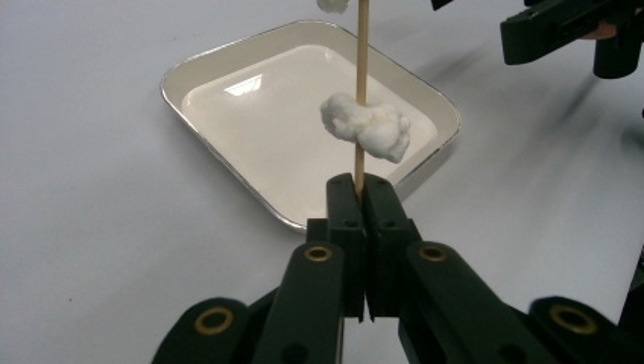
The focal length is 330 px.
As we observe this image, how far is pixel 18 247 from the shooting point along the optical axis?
144 millimetres

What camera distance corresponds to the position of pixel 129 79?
21.7cm

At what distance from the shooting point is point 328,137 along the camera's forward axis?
0.210 meters

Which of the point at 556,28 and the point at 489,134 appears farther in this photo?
the point at 489,134

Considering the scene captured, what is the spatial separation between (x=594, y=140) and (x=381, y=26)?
202mm

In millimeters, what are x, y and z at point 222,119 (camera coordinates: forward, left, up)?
(205, 62, 39)

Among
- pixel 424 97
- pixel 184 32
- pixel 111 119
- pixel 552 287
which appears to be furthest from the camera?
pixel 184 32

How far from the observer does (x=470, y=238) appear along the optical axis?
0.602 feet

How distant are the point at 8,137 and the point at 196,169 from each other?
0.101 meters

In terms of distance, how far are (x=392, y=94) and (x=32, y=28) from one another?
0.261 metres

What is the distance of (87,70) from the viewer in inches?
8.49

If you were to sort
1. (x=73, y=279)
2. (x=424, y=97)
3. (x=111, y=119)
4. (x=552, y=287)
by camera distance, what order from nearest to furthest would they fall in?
(x=73, y=279)
(x=552, y=287)
(x=111, y=119)
(x=424, y=97)

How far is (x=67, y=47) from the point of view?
8.89 inches

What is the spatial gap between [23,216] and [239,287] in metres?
0.107

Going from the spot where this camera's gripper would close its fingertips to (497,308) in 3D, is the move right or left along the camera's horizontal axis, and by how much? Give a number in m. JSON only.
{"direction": "right", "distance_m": 0.018}

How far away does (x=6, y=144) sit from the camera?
17.4 cm

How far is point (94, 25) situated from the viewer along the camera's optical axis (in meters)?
0.245

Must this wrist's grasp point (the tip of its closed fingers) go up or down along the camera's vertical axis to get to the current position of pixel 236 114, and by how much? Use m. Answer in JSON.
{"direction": "up", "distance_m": 0.051}

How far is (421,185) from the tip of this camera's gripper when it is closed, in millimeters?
102

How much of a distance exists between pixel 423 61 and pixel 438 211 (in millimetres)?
157

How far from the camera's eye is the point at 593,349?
0.161 ft

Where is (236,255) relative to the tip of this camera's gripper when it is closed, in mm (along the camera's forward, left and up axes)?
(44, 51, -28)

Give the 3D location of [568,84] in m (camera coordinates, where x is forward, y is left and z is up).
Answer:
(0.299, -0.226, 0.090)

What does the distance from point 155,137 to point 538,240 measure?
0.231 m

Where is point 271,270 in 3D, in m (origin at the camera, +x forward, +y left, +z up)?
(0.156, 0.024, -0.042)

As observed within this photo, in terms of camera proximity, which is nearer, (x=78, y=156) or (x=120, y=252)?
(x=120, y=252)

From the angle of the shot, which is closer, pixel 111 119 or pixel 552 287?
pixel 552 287
